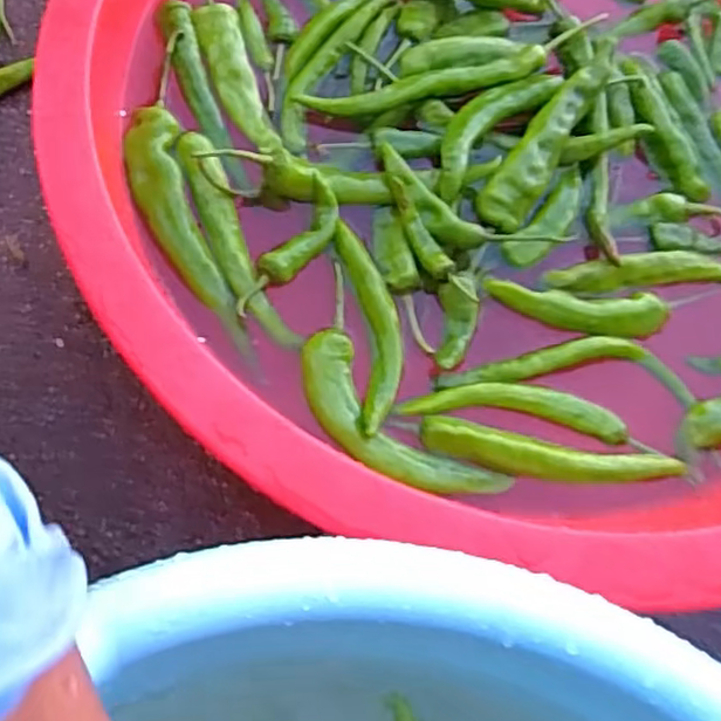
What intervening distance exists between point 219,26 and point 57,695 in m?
0.490

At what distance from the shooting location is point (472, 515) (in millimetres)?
426

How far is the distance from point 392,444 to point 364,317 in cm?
8.6

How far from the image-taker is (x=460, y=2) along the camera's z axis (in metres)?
0.617

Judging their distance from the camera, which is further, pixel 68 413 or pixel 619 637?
pixel 68 413

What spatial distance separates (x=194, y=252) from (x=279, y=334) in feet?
0.268

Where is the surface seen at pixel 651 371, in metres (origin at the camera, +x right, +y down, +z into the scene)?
(0.190, 0.001, 0.547)

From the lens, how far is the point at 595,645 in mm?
357

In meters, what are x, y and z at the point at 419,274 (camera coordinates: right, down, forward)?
(0.039, -0.065, 0.543)

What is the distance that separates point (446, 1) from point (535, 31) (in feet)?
0.257

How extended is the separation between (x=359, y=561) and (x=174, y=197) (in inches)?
11.14

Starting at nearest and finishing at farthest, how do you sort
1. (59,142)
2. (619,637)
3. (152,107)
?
(619,637)
(59,142)
(152,107)

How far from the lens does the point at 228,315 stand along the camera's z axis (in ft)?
1.672

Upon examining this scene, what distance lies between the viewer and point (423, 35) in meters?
0.604

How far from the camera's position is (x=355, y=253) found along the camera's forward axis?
1.733 feet

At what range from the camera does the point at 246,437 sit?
1.377ft

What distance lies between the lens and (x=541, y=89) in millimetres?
568

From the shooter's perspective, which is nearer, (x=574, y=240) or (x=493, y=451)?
(x=493, y=451)

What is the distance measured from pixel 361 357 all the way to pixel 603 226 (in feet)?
0.675

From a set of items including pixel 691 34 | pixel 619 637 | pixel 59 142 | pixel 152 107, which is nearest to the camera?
pixel 619 637

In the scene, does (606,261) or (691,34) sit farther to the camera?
(691,34)

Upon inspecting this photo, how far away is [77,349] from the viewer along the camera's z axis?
569 millimetres

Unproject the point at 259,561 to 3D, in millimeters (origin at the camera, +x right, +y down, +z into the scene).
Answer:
(-47, 85, 349)
